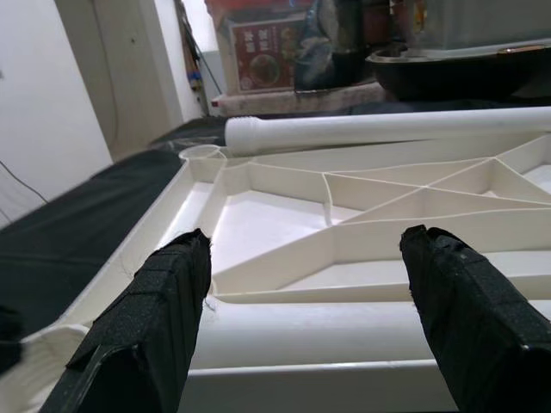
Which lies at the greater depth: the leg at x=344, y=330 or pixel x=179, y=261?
the leg at x=344, y=330

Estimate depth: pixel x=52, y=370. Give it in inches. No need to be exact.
about 8 in

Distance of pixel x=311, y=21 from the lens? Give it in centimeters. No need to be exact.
about 96 cm

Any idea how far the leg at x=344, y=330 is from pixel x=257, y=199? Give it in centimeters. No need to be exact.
about 25 cm

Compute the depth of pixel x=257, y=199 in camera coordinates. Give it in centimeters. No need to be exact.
about 40 cm

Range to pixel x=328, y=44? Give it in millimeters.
about 984 mm

